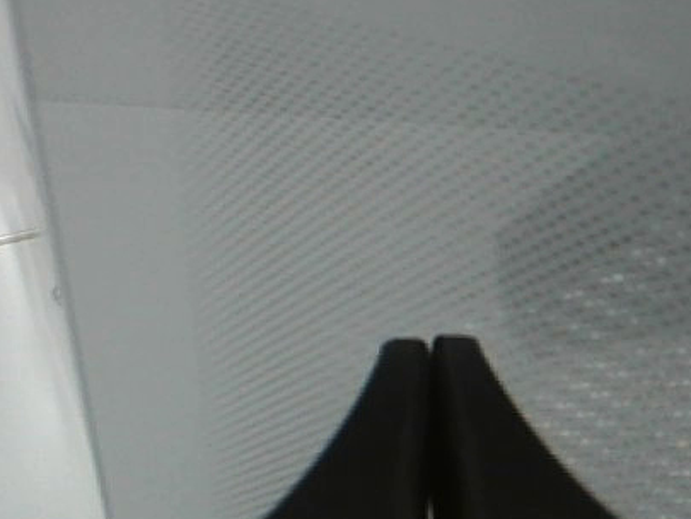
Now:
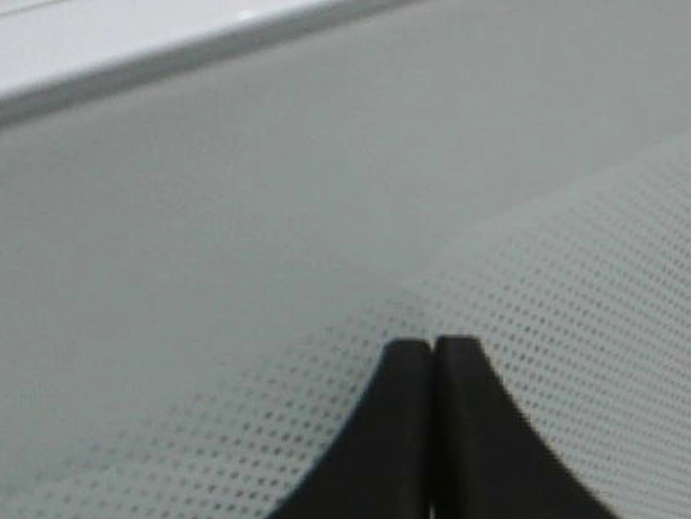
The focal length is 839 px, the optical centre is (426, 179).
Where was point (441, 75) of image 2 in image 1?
out of view
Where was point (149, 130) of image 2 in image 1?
out of view
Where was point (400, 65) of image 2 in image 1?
out of view
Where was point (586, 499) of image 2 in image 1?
on the gripper
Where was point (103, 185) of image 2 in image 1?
out of view
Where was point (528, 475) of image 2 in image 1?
on the gripper
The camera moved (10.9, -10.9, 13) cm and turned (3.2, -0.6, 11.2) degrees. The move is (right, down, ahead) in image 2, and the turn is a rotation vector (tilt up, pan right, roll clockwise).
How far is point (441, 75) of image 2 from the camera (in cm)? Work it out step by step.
Match in image 1: out of view, so can't triangulate
Depth by eye ≈ 11.8 cm
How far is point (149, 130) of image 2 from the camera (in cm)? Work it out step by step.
Match in image 1: out of view, so can't triangulate
Depth by eye ≈ 9.8 cm
